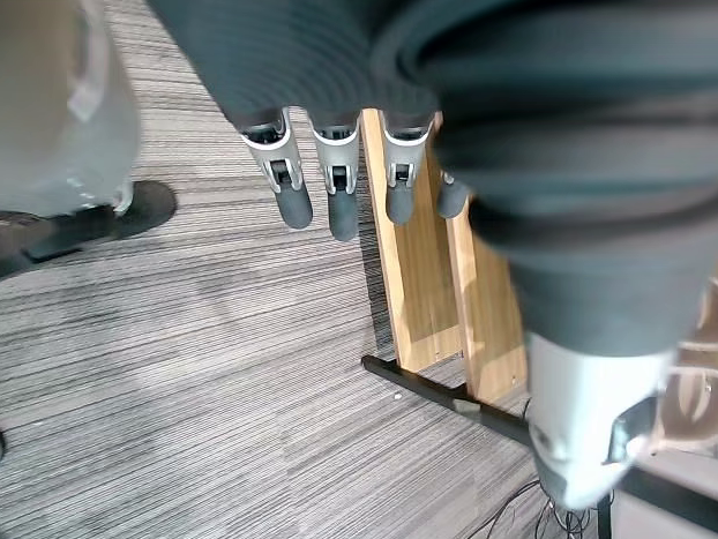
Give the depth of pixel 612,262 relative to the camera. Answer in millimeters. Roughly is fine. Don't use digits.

fifty millimetres

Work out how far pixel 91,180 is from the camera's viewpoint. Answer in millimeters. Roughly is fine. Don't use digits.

two hundred sixty-one millimetres

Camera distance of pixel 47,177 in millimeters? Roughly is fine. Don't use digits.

two hundred eight millimetres

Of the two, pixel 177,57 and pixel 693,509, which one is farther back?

pixel 177,57

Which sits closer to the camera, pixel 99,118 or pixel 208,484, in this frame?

pixel 99,118

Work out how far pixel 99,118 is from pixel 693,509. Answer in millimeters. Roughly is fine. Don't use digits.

five hundred five millimetres

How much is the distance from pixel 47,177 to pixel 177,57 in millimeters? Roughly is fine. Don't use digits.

four hundred four millimetres

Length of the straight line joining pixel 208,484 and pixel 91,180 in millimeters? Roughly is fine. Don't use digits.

four hundred ninety millimetres

